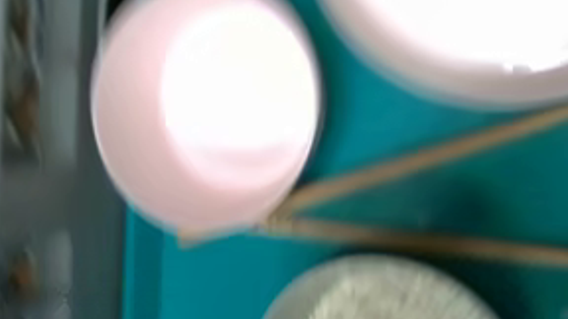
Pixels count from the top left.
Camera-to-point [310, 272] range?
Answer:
12.8 inches
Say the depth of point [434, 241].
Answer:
12.2 inches
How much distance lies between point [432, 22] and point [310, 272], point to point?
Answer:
5.4 inches
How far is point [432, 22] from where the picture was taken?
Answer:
11.7 inches
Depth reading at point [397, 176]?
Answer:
12.4 inches
